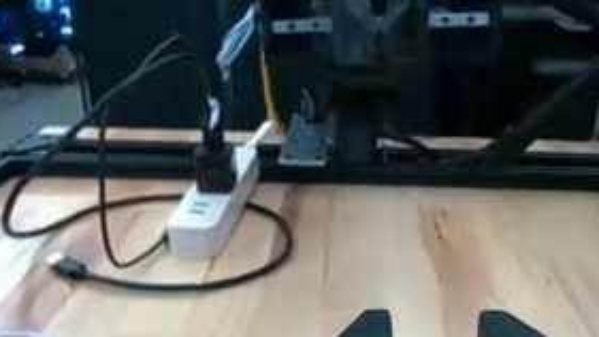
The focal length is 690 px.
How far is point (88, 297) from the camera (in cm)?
50.8
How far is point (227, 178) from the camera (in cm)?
62.0
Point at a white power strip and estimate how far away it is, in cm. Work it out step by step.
Position in the image: (203, 220)
Opposite edges: (192, 187), (241, 212)
Span in pixels = √((241 − 192)² + (212 − 187)²) = 55 px
Actual span ≈ 4.9 cm
Distance from the camera = focal length × actual span / span in pixels = 690 × 4.9 / 55 = 61.5 cm
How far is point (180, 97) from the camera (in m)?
2.543
